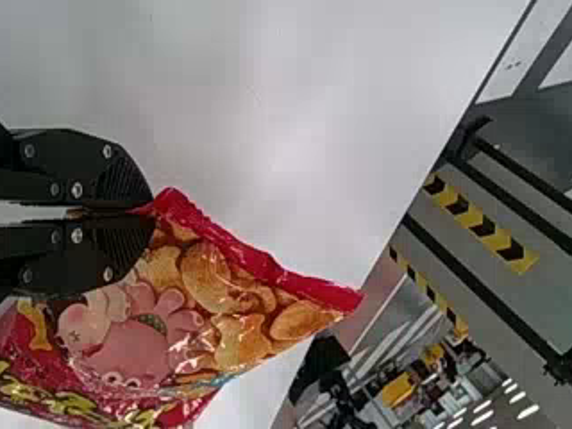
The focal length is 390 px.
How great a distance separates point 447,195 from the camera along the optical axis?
94.76 inches

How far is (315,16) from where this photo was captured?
0.251m

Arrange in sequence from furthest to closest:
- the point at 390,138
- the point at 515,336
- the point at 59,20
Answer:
the point at 515,336 > the point at 390,138 > the point at 59,20

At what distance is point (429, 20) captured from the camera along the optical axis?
31.6 centimetres

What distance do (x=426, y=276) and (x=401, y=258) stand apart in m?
0.216

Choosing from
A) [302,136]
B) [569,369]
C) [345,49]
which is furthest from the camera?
[569,369]

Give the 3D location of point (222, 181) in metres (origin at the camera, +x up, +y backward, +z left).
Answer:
(0.027, -0.310, 0.051)

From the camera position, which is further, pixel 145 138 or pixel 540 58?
pixel 540 58

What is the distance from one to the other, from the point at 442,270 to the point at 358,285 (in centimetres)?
206.3

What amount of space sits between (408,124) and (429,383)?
11.162 m

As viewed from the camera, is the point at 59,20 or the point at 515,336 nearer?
the point at 59,20

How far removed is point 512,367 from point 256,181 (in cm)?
258.4

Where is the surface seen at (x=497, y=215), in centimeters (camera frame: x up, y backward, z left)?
(-0.6, -235.3, -127.2)

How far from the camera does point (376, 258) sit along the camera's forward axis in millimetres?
653

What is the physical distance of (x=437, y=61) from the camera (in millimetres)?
363

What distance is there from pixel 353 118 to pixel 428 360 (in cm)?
1104.0

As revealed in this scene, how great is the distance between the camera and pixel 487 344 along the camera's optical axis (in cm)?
241.5

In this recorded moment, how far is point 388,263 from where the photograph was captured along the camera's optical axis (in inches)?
135.83

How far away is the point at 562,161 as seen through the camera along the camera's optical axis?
4.633m

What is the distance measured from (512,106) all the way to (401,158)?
2.615 m

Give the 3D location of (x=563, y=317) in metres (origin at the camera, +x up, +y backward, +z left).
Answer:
(-0.538, -2.049, -1.451)

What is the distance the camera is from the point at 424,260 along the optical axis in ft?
8.641

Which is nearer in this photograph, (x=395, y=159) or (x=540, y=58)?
(x=395, y=159)
